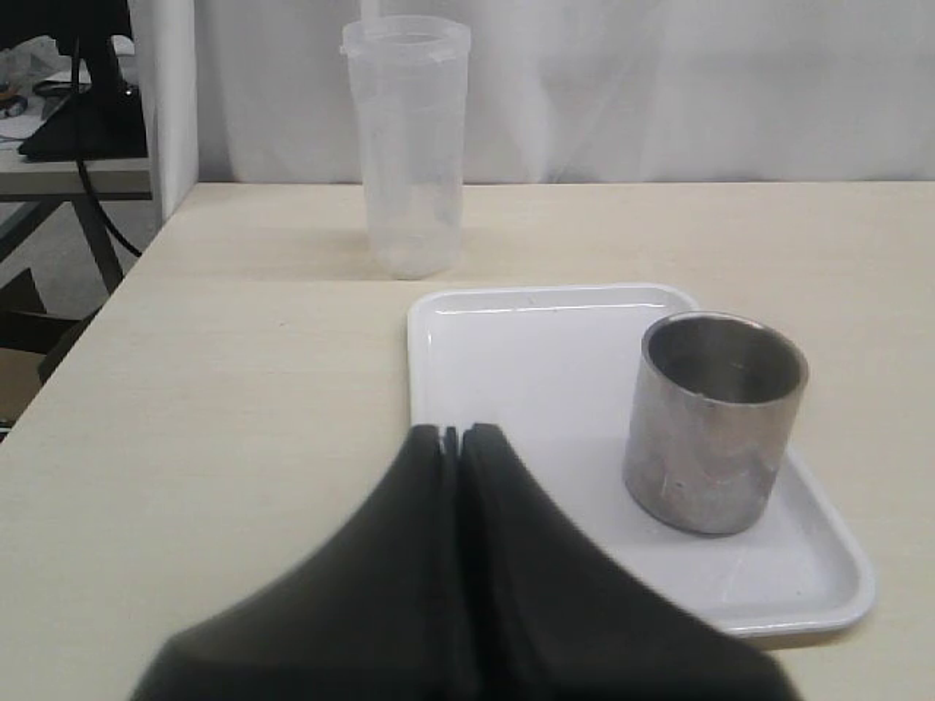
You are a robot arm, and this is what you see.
1. For the longest reach from an image edge to the cup, should the arm enter from the left or right edge?
A) left
B) right
A
2. To centre the cup by extending the frame, which side should I extend, left or right?
A) right
B) left
A
